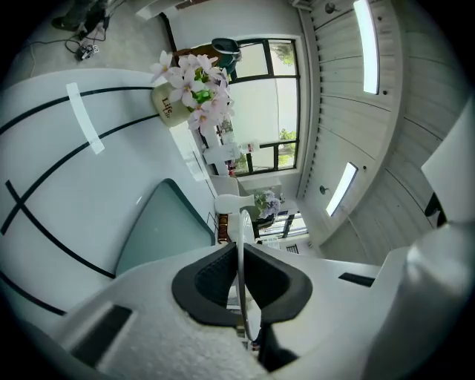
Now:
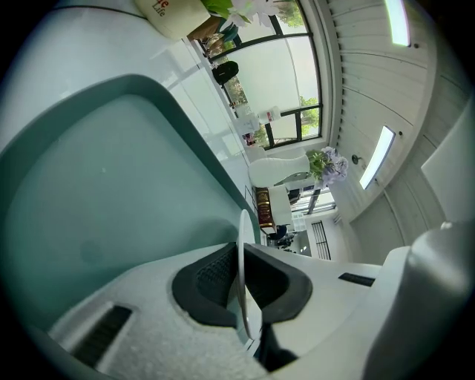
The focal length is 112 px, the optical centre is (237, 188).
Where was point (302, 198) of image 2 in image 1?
[277, 222]
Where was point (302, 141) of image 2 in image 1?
[278, 170]
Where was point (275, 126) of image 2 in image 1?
[255, 156]
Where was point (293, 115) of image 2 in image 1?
[272, 147]
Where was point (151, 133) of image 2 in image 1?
[168, 197]
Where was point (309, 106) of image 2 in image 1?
[287, 141]
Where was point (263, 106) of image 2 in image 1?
[246, 137]
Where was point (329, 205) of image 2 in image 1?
[303, 229]
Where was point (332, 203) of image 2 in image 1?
[306, 228]
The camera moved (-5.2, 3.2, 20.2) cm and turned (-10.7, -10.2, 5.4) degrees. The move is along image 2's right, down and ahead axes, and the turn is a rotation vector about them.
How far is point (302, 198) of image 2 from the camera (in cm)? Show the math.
Match in image 1: (277, 222)
Lens distortion: too large to triangulate
Depth by eye ≈ 519.4 cm
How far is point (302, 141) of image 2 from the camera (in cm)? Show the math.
Match in image 1: (278, 170)
Lens distortion: too large to triangulate
Depth by eye ≈ 287.7 cm
